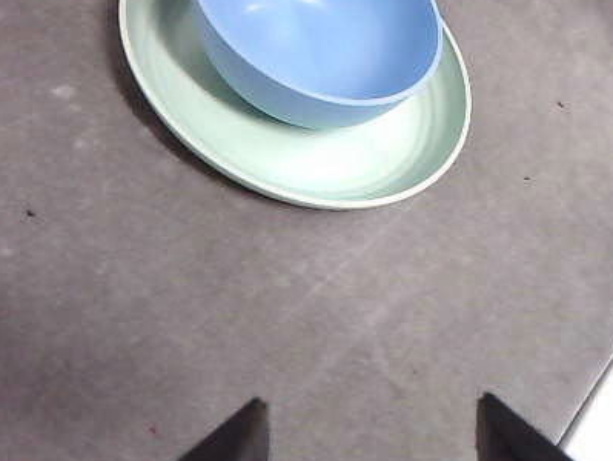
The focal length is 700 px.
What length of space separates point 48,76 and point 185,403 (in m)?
0.175

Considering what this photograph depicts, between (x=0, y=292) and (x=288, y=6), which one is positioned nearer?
(x=0, y=292)

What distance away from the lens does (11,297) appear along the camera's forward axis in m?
0.302

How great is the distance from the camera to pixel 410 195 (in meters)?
0.373

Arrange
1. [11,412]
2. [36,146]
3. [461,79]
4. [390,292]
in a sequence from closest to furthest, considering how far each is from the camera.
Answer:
[11,412] < [36,146] < [390,292] < [461,79]

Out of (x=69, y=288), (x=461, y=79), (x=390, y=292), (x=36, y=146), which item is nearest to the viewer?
(x=69, y=288)

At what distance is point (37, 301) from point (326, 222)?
0.474 feet

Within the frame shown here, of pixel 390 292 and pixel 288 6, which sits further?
pixel 288 6

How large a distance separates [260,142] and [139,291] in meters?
0.107

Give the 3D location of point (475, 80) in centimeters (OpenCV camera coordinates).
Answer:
(11.4, -10.1, 46.6)

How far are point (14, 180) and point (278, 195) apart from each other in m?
0.117

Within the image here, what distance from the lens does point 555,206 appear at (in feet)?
1.429

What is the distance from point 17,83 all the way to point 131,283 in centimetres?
11.4

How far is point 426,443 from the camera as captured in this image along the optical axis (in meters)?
0.332

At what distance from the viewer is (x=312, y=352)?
0.335m

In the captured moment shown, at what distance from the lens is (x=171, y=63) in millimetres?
376

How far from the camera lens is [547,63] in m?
0.499

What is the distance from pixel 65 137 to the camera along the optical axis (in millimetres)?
345

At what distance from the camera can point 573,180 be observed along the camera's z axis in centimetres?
45.2

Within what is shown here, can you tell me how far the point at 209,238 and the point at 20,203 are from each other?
3.26 inches

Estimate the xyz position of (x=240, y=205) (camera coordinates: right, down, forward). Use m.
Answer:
(-0.033, -0.013, 0.360)

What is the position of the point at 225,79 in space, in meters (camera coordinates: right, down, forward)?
(-0.041, -0.076, 0.361)

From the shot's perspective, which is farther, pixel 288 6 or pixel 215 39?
pixel 288 6
